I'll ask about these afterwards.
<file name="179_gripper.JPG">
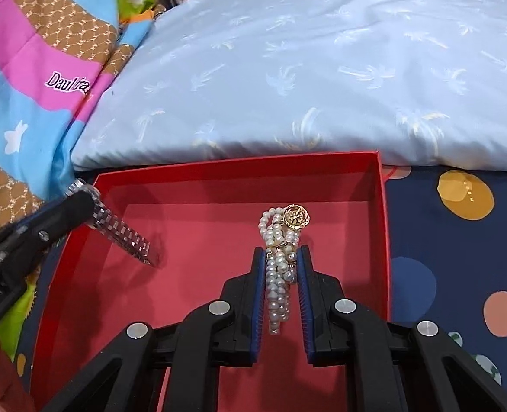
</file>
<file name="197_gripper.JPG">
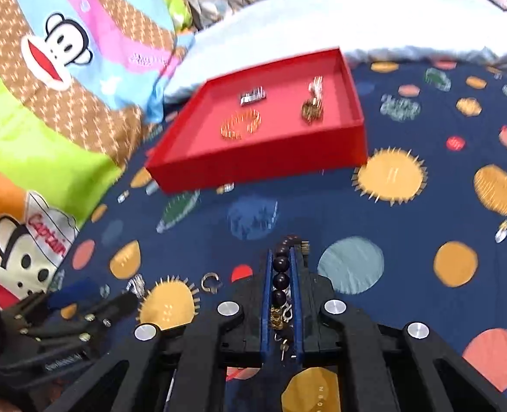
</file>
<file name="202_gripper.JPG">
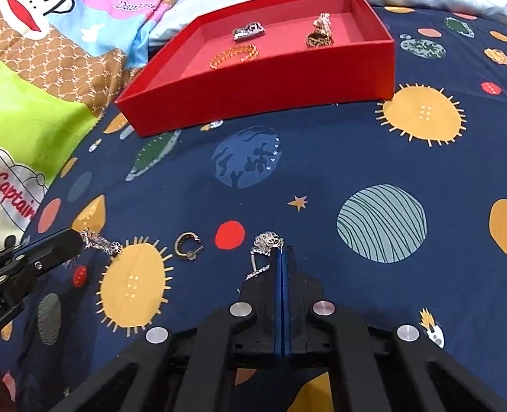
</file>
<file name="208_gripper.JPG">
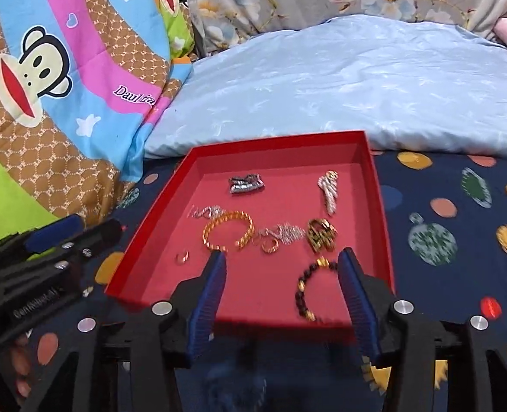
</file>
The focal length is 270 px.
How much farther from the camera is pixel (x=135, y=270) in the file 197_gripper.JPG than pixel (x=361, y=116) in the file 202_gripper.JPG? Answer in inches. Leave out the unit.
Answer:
3.5
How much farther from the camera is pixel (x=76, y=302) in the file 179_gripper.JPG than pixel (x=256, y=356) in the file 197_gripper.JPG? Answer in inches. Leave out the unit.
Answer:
5.0
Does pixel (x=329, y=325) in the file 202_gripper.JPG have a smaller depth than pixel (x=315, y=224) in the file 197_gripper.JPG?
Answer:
Yep
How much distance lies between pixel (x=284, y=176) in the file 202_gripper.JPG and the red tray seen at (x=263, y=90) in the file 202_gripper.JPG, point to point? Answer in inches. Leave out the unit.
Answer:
2.8
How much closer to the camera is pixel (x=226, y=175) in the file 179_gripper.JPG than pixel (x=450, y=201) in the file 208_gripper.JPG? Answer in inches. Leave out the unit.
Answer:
2.3
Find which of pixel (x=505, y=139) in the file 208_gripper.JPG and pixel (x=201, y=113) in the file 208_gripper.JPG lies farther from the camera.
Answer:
pixel (x=201, y=113) in the file 208_gripper.JPG
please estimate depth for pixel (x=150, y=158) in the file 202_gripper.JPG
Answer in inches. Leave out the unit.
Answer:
9.0
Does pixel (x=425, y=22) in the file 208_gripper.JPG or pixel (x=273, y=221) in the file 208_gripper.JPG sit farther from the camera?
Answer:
pixel (x=425, y=22) in the file 208_gripper.JPG
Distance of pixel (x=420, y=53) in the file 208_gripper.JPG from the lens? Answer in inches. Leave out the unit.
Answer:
21.6
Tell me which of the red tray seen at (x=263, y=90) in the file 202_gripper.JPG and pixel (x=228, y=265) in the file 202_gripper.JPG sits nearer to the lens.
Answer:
pixel (x=228, y=265) in the file 202_gripper.JPG
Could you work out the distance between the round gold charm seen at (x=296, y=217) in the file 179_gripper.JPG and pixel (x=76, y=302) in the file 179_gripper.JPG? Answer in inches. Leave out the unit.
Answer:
8.2
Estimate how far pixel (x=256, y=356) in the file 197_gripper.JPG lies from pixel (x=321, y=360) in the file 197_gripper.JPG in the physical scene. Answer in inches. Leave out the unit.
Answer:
0.7
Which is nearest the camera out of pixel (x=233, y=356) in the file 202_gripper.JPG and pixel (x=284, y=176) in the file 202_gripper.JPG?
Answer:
pixel (x=233, y=356) in the file 202_gripper.JPG
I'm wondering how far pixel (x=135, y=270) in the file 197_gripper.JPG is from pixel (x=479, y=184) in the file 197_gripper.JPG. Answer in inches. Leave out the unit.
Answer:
13.7
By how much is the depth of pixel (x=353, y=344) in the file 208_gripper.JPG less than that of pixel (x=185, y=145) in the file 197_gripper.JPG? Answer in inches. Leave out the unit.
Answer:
7.6
